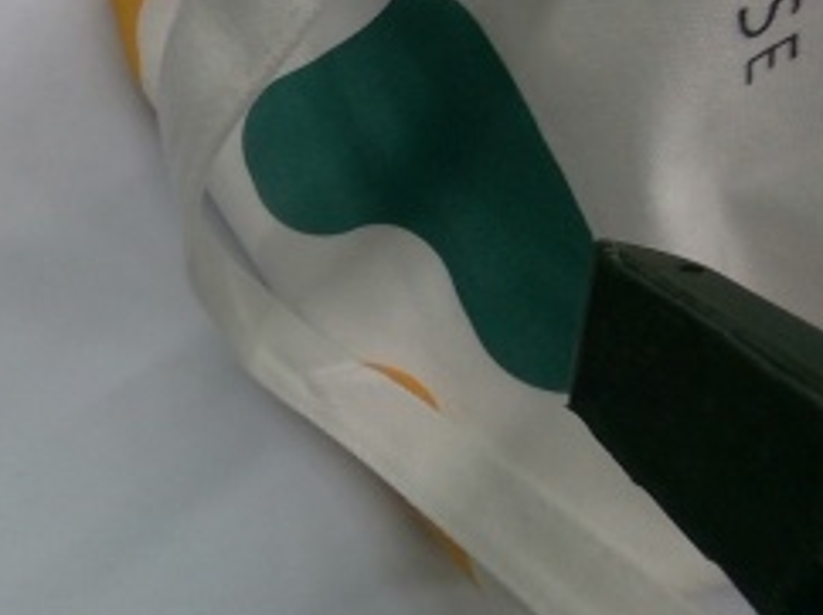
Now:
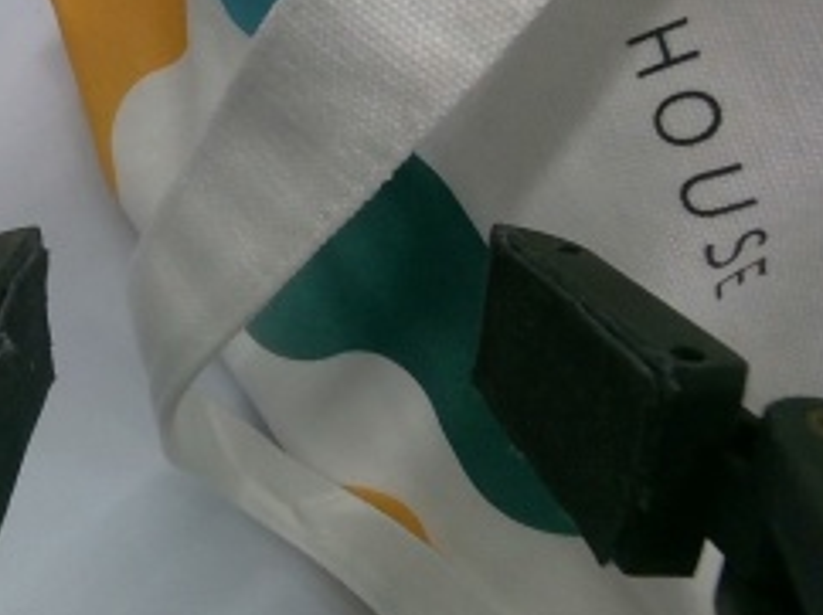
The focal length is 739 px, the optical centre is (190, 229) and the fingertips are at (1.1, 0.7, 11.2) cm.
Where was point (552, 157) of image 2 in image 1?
out of view
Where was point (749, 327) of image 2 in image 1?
[777, 126]
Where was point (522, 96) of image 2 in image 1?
out of view
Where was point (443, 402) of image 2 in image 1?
[461, 269]
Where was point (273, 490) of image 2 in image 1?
[286, 360]
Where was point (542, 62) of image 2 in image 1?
out of view
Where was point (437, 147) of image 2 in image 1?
out of view
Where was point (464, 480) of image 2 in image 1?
[479, 350]
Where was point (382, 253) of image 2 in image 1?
[401, 119]
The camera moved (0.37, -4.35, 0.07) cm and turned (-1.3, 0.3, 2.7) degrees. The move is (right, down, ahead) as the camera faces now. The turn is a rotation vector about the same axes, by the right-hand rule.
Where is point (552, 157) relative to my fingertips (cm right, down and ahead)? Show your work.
Match in image 1: out of view, so can't triangulate
Estimated depth ≈ 13.0 cm
Right of the camera = (x − centre x) × depth / focal length = (552 − 190) × 13.0 / 739 = 6.4 cm
Down from the camera = (y − centre y) × depth / focal length = (157 − 229) × 13.0 / 739 = -1.3 cm
Offset = (right, down, depth) − fingertips = (6.4, -1.3, 13.0) − (1.1, 0.7, 11.2) = (5.3, -2.0, 1.8) cm
Would closing now pinch that exact spot? no
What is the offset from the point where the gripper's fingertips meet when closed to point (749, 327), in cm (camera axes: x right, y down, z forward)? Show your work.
Match in image 1: (777, 126)
Lens distortion: small
Corrected for the turn = (777, 126) rotated by (1.3, -0.3, -2.7) degrees = (767, 82)
Shift in y = 82 − 327 = -245 px
Pixels from centre = 82 − 229 = -147 px
Depth = (focal length × move down − pixels from centre × move ahead) / shift = (739 × (-4.35) − (-147) × 0.07) / (-245) = (-3214.65 − (-10.29)) / (-245) = -3204.36 / (-245) = 13.1 cm
Right of the camera = (x − centre x) × depth / focal length = (749 − 190) × 13.1 / 739 = 9.9 cm
Down from the camera = (y − centre y) × depth / focal length = (327 − 229) × 13.1 / 739 = 1.7 cm
Offset = (right, down, depth) − fingertips = (9.9, 1.7, 13.1) − (1.1, 0.7, 11.2) = (8.8, 1.0, 1.9) cm
Would closing now pinch that exact spot? no
